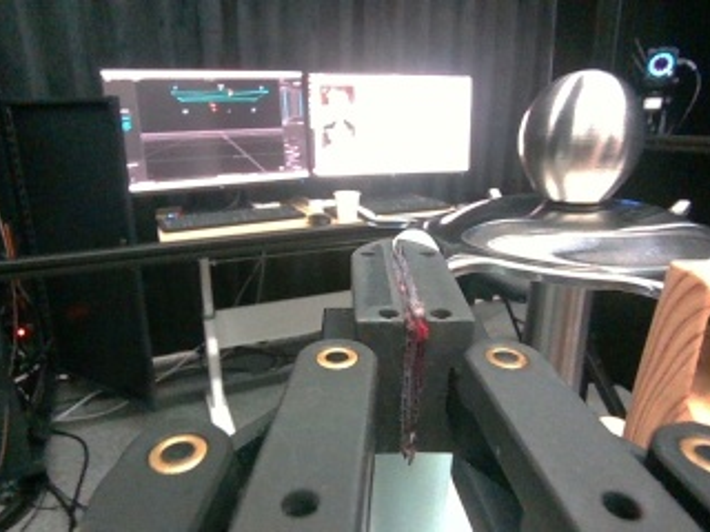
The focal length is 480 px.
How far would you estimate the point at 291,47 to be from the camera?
1.922 metres

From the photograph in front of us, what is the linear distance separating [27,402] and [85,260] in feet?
2.788

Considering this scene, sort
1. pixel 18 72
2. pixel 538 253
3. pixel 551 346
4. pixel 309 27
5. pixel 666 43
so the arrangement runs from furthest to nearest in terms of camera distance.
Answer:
pixel 309 27, pixel 18 72, pixel 666 43, pixel 551 346, pixel 538 253

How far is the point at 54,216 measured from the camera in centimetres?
157.1

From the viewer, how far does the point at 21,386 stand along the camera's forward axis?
1.468m

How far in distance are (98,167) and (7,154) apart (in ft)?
1.263

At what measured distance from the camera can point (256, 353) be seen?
2211 millimetres

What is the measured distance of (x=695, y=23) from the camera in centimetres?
125.8

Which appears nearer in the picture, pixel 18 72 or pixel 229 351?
pixel 18 72

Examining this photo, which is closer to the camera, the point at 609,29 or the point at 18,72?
the point at 609,29

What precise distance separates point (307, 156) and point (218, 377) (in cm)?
83.9

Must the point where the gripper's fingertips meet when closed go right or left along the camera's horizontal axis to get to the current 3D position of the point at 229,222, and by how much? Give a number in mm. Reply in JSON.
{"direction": "left", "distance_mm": 375}

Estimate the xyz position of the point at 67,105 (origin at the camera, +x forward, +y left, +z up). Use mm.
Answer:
(1405, 850, 476)

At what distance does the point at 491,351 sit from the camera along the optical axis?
0.246ft

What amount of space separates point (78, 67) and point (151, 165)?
0.586 meters

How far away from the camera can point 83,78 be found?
5.535 feet

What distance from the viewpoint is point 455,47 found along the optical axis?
221.0 cm

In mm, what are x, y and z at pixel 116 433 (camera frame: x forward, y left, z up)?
(1685, 845, -594)

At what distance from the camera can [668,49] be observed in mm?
1291

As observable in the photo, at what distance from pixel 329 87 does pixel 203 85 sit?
410mm

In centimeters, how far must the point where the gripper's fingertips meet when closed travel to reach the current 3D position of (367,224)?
110.8

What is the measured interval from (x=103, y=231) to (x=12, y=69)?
0.684 m

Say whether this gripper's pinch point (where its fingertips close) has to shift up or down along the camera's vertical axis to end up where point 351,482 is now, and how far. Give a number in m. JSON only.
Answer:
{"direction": "down", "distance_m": 0.021}

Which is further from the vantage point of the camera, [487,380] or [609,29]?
[609,29]

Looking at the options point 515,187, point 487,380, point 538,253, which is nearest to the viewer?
point 487,380

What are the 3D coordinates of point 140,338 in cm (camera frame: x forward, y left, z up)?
(157.4, 70.6, -23.8)

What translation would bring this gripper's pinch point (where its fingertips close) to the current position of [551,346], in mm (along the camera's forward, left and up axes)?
(40, -53, -23)
